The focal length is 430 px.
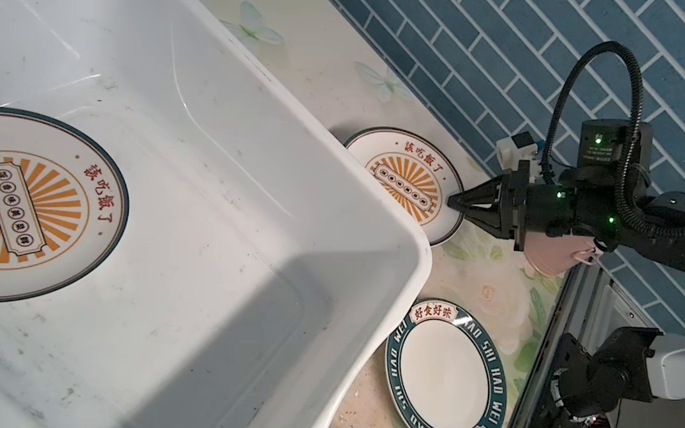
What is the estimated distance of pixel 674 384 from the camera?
421 mm

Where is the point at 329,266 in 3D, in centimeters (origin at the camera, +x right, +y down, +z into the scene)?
(-1.2, 5.8, 48.2)

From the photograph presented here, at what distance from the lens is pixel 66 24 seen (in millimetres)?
448

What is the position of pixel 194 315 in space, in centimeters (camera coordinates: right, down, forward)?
(-14.0, 9.3, 42.6)

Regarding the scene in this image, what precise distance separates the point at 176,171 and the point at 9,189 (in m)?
0.141

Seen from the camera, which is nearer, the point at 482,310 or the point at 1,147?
the point at 1,147

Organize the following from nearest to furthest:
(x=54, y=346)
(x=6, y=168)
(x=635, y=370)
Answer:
(x=54, y=346), (x=6, y=168), (x=635, y=370)

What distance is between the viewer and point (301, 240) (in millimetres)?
490

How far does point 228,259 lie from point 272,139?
5.02 inches

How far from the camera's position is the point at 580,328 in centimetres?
67.0

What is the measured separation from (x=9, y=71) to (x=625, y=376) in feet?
2.280

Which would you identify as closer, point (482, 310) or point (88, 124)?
point (88, 124)

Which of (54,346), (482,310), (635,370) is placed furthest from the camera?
(482,310)

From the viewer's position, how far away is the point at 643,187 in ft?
1.415

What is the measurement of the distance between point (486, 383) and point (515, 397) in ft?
0.187

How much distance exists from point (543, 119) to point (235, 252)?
0.570 m

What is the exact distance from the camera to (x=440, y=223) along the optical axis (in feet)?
1.932

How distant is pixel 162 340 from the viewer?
0.403 m

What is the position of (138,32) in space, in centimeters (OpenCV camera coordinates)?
(-19.7, -16.4, 46.2)

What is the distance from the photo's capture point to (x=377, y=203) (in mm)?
409

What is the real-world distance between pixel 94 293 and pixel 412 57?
0.663 meters

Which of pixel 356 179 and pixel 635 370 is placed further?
pixel 635 370

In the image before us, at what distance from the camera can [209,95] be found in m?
0.462
